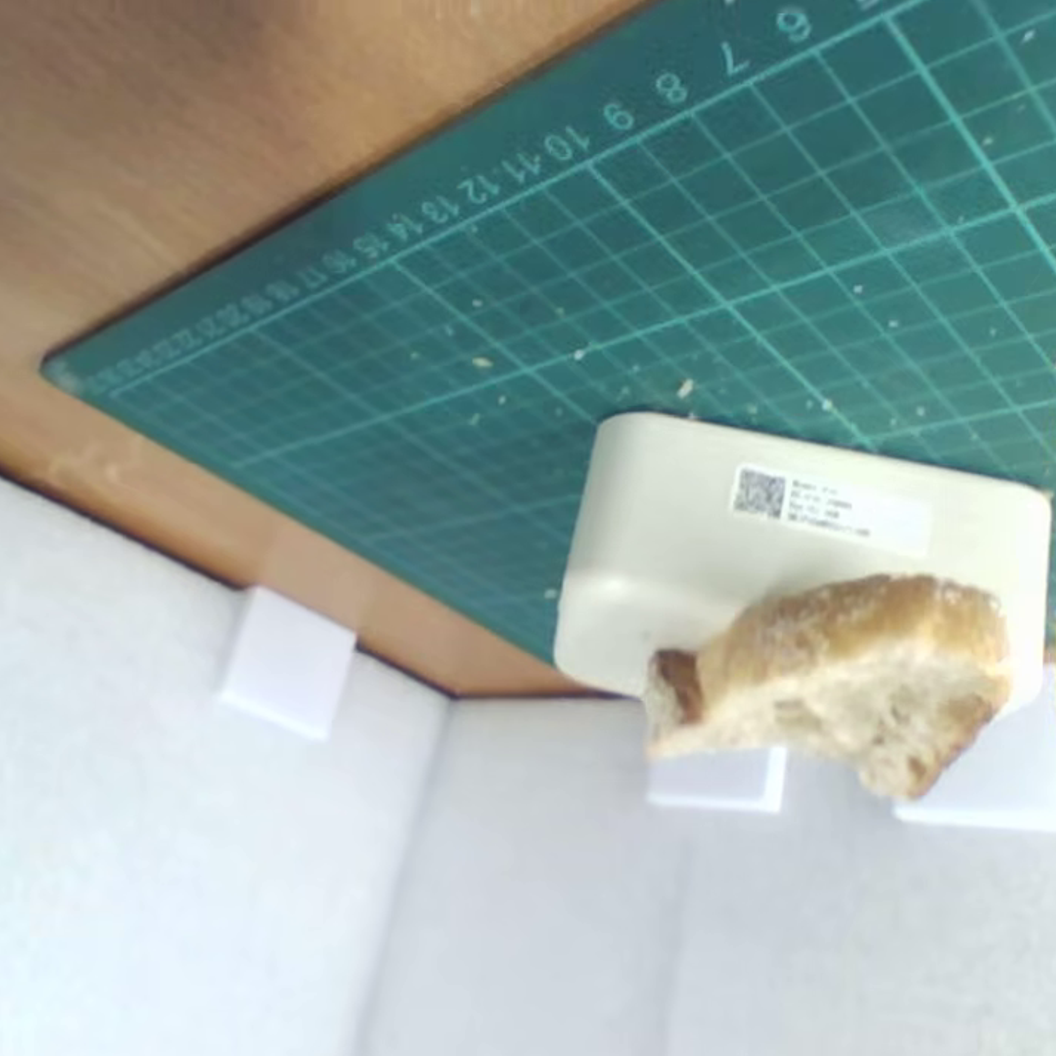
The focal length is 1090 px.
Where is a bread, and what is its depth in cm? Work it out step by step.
Location: (855, 673)
Endpoints: (700, 650), (1004, 703)
Span in the image = sqrt((1004 - 700)^2 + (703 - 650)^2) = 309 px
Real span: about 8.4 cm
Depth = focal length * real span / span in the image = 1090 * 8.4 / 309 = 29.6 cm
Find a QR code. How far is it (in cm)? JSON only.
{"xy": [757, 488], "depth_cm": 33.3}
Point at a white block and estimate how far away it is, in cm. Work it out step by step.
Location: (289, 653)
Endpoints: (269, 720), (304, 609)
Span in the image = sqrt((304 - 269)^2 + (720 - 609)^2) = 116 px
Real span: about 6.6 cm
Depth = focal length * real span / span in the image = 1090 * 6.6 / 116 = 62.0 cm
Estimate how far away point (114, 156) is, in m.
0.312
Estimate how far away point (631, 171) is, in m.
0.259
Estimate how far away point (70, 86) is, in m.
0.290
